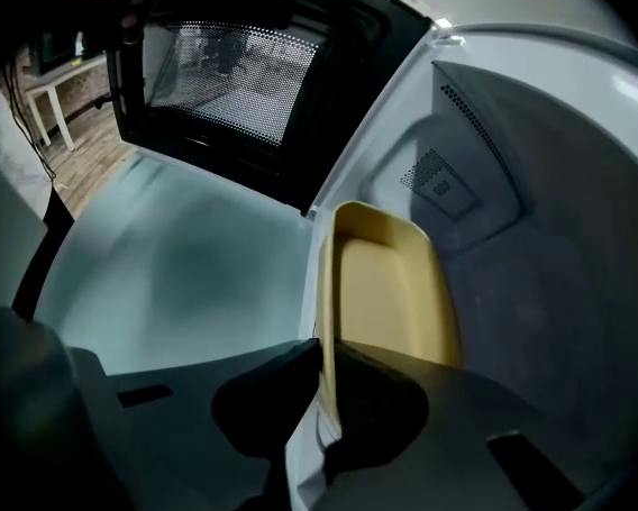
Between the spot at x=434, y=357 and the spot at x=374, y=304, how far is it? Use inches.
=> That's roughly 2.8 inches.
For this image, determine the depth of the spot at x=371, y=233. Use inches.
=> Approximately 6.1 inches.
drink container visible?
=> No
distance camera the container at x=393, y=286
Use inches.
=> It's roughly 5.6 inches from the lens.
